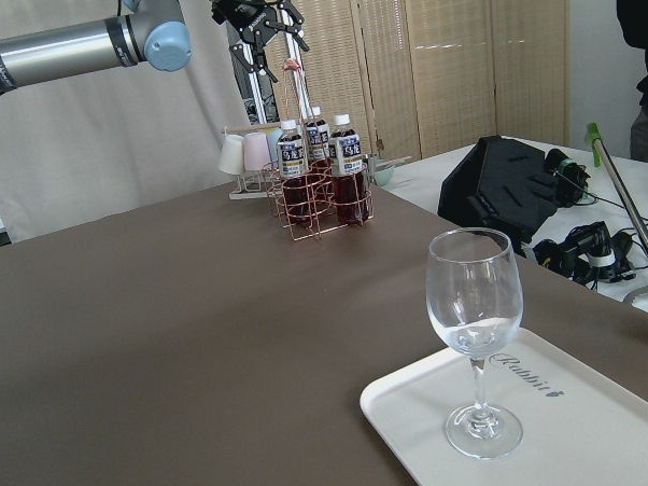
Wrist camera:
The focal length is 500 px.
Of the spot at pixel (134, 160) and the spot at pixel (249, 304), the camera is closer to the spot at pixel (249, 304).
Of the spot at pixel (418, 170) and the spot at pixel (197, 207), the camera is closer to the spot at pixel (197, 207).
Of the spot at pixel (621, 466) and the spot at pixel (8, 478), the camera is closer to the spot at pixel (621, 466).
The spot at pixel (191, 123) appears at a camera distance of 6.5 feet.
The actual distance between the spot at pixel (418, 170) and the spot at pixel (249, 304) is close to 3.1 feet.
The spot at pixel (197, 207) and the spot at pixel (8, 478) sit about 2.9 feet from each other.
